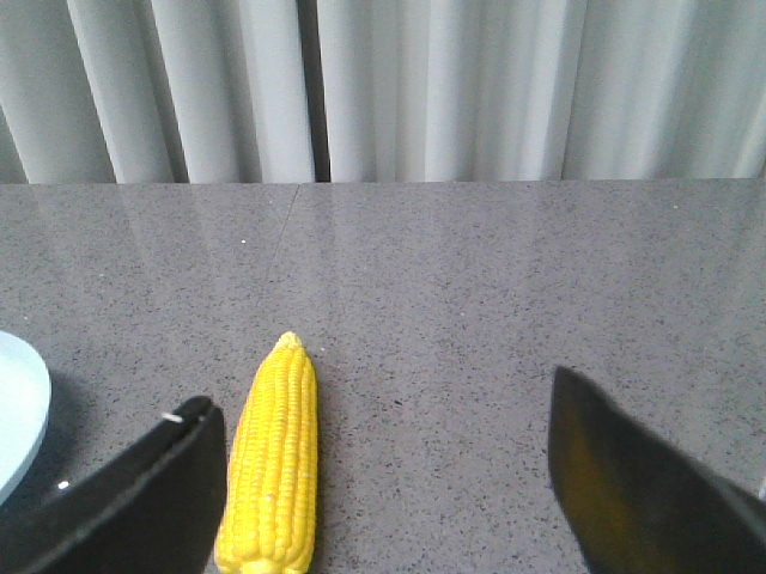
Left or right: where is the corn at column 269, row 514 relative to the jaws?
left
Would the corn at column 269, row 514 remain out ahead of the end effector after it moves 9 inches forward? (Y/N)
N
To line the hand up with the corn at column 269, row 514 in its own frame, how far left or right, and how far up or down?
2.2 inches to the left, 5.5 inches down
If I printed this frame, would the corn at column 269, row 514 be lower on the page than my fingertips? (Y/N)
Y
